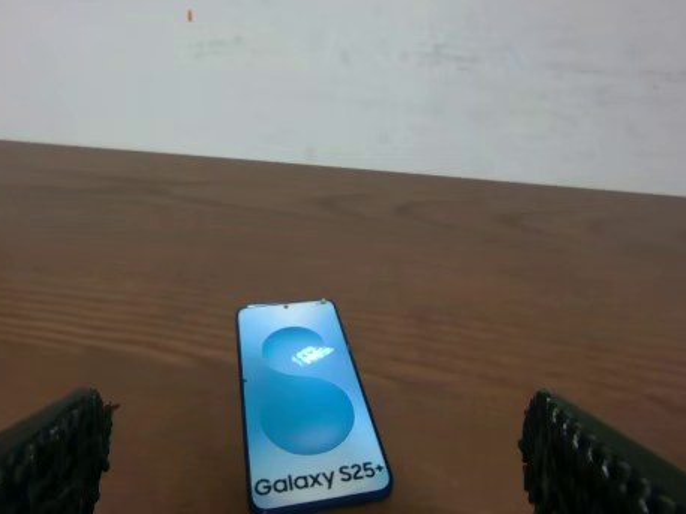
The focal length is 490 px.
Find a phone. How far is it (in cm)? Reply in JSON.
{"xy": [315, 460], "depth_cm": 26.0}
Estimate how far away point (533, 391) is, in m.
0.319
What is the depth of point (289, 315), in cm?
35.8
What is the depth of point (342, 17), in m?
0.532
